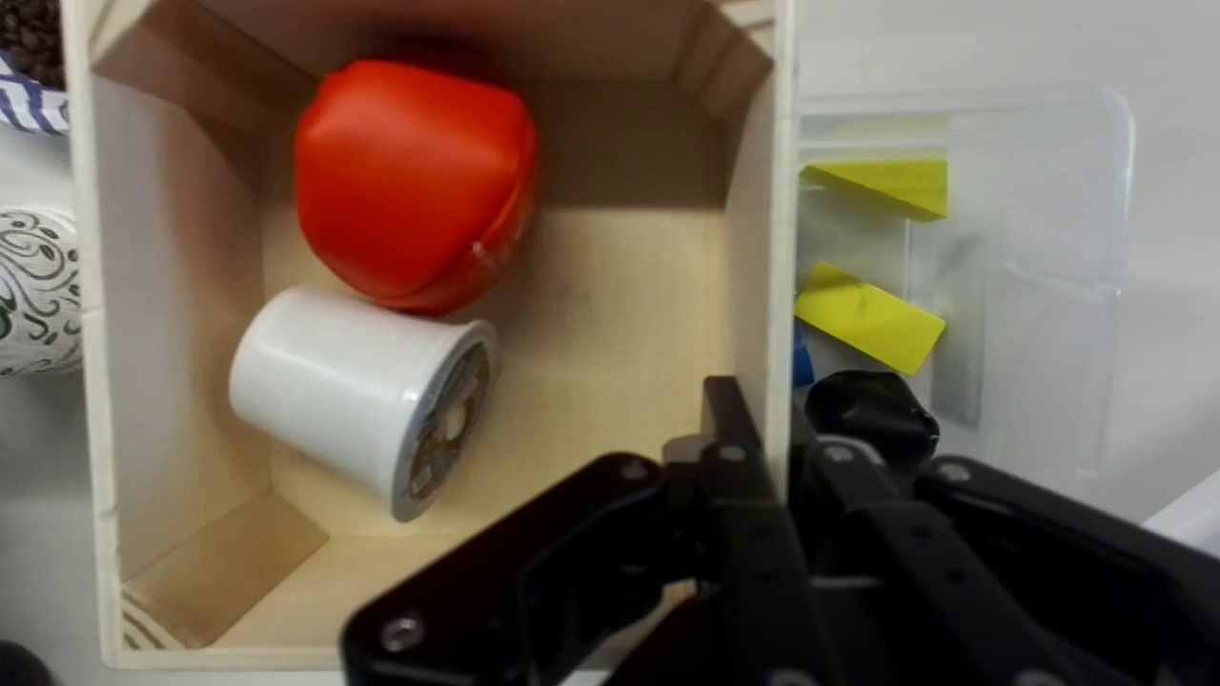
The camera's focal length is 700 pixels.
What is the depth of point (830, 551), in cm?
11.3
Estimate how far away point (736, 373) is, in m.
0.167
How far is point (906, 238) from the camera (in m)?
0.341
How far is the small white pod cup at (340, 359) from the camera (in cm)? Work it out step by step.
Physical span ~ 5.7 cm
Edges: (260, 311), (469, 437)
Span in the image = sqrt((469 - 260)**2 + (437 - 311)**2) = 244 px
Distance = focal length * physical span / span in the image = 700 * 5.7 / 244 = 16.4 cm
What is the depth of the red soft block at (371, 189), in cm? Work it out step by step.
Physical span ~ 5.1 cm
Edges: (314, 249), (476, 81)
Span in the image = sqrt((476 - 314)**2 + (249 - 81)**2) = 233 px
Distance = focal length * physical span / span in the image = 700 * 5.1 / 233 = 15.3 cm
